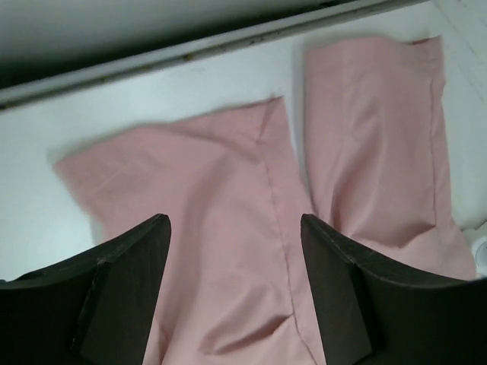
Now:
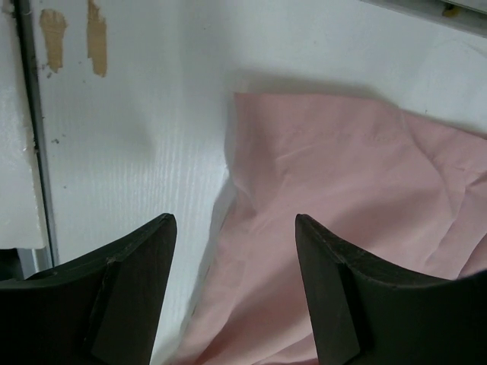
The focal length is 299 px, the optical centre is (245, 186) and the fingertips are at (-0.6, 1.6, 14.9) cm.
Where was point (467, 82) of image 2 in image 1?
[194, 88]
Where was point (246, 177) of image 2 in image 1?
[89, 204]
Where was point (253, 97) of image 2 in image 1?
[67, 160]
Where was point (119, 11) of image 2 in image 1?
out of view
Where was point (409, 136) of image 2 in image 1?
[184, 134]
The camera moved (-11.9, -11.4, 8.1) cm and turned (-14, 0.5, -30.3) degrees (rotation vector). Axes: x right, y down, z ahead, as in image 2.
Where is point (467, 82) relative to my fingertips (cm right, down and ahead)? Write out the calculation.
Match in image 1: (194, 88)
Lens distortion: small
Corrected for the turn = (194, 88) rotated by (14, -0.5, 30.3) degrees = (269, -14)
Parallax in x = 269 - 467 = -198 px
Pixels from centre = 269 - 245 = 24 px
Depth = (focal length * move right - pixels from centre * move ahead) / parallax = (299 * (-11.9) - 24 * 8.1) / (-198) = (-3558.1 - 194.4) / (-198) = -3752.5 / (-198) = 19.0 cm
Right of the camera: about 14.3 cm
Down from the camera: about -6.7 cm
From the fingertips = (right, down, depth) - fingertips = (14.3, -6.7, 19.0) - (-0.6, 1.6, 14.9) = (14.9, -8.3, 4.1) cm
Between the fingers? no
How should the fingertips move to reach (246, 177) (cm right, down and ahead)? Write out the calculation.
Match in image 1: (89, 204)
Lens distortion: small
Corrected for the turn = (89, 204) rotated by (14, -0.5, 30.3) degrees = (110, 46)
Parallax in x = 110 - 246 = -136 px
Pixels from centre = 110 - 245 = -135 px
Depth = (focal length * move right - pixels from centre * move ahead) / parallax = (299 * (-11.9) - (-135) * 8.1) / (-136) = (-3558.1 - (-1093.5)) / (-136) = -2464.6 / (-136) = 18.1 cm
Right of the camera = (x - centre x) * depth / focal length = (246 - 245) * 18.1 / 299 = 0.1 cm
Down from the camera = (y - centre y) * depth / focal length = (177 - 186) * 18.1 / 299 = -0.5 cm
From the fingertips = (right, down, depth) - fingertips = (0.1, -0.5, 18.1) - (-0.6, 1.6, 14.9) = (0.7, -2.1, 3.2) cm
Between the fingers? no
